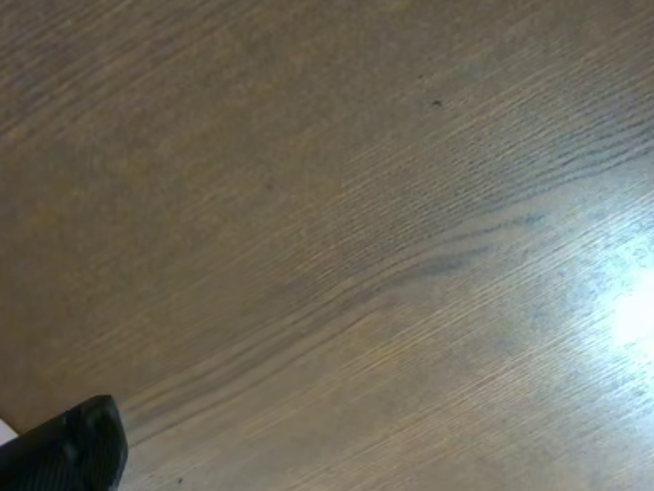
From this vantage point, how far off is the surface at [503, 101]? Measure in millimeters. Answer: The camera is 275 mm from the surface at [503, 101].
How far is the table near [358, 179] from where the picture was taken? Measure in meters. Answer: Approximately 0.289 m.
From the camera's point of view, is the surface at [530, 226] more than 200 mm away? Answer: Yep
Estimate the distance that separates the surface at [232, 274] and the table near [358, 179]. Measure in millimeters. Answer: Looks like 86 mm.
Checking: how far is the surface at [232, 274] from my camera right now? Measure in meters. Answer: Somewhere near 0.305 m.
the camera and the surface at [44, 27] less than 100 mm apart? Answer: Nope
